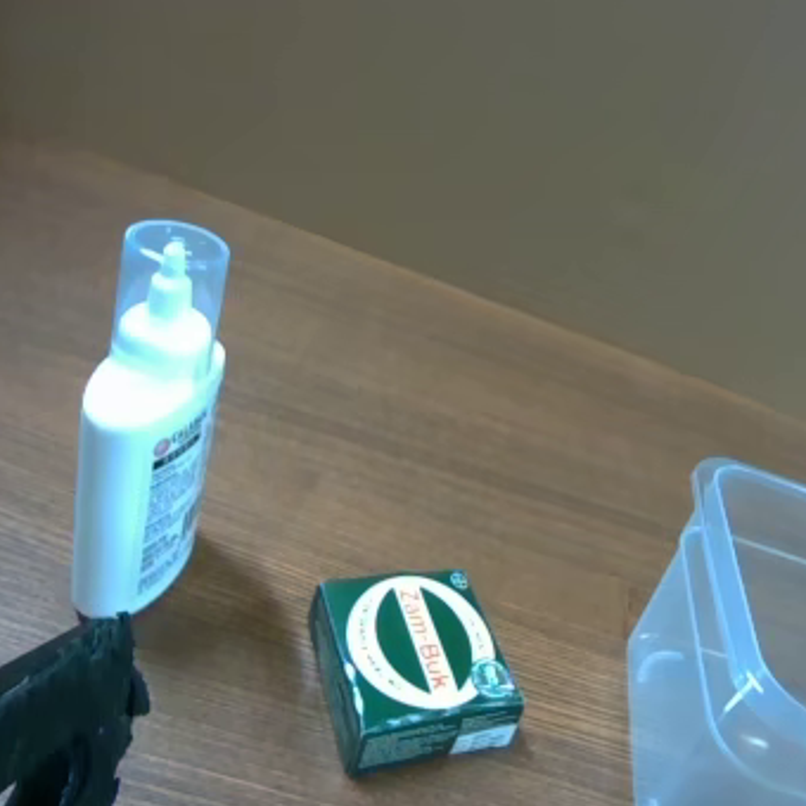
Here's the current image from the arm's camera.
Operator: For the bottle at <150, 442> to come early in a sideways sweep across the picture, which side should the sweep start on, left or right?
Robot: Left
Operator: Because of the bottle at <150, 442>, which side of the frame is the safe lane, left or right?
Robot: Right
